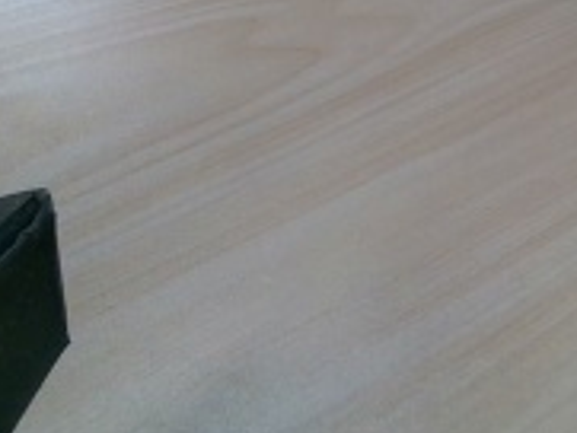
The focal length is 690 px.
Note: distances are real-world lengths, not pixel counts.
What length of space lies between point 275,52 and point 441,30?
0.061m

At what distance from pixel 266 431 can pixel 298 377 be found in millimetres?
14

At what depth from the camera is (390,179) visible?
0.609 ft

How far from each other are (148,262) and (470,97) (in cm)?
11.3

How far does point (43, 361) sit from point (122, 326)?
60mm

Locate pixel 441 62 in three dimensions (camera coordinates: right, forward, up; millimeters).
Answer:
(50, 219, 50)

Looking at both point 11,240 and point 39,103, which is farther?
point 39,103

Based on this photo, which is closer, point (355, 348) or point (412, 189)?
point (355, 348)

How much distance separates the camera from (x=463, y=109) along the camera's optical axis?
0.680 ft

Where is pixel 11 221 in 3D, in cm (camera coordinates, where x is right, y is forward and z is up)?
(-3.2, 8.2, 0.0)

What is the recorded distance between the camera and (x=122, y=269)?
15.8cm

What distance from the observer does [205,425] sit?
140 mm

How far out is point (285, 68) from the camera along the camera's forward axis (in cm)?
20.5

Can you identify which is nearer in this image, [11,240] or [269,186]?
[11,240]

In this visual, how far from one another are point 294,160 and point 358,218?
0.023 metres

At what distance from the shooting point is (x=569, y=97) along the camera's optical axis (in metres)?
0.220

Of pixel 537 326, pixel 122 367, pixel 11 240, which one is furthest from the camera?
pixel 537 326

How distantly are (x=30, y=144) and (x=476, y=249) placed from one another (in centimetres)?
11.6

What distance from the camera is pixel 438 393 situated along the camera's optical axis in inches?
5.96

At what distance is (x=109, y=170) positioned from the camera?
0.567ft

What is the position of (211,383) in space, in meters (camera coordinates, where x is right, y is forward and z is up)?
(-0.016, 0.145, -0.034)

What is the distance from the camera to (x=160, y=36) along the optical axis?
206 mm

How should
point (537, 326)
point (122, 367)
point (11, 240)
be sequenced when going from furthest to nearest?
point (537, 326) → point (122, 367) → point (11, 240)
